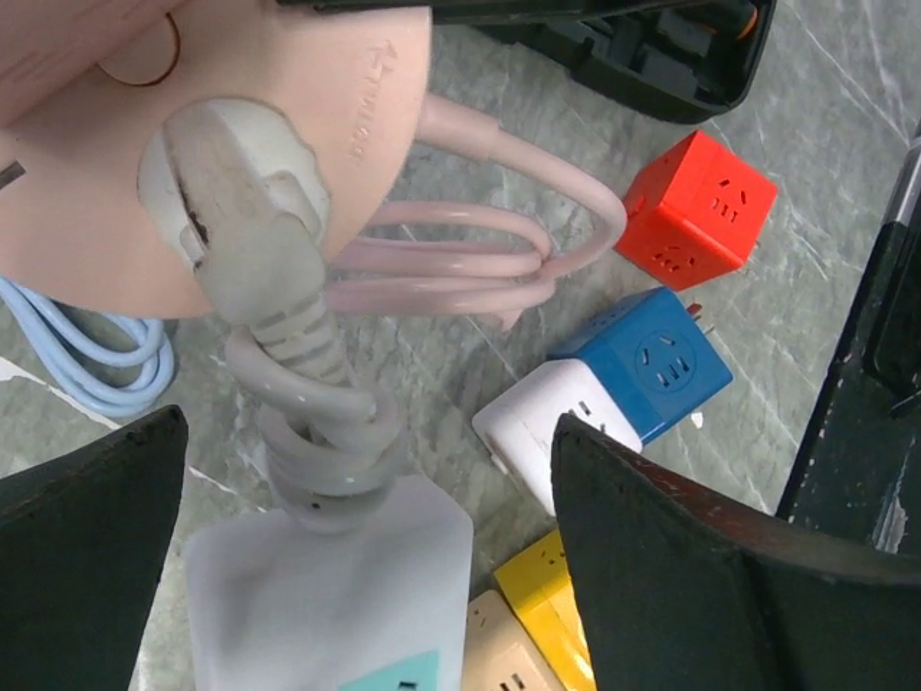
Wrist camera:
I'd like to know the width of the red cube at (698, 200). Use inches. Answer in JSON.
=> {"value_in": 3.2}
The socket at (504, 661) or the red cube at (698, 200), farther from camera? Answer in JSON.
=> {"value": "red cube"}
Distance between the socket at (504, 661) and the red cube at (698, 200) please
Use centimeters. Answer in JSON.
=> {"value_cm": 25.5}
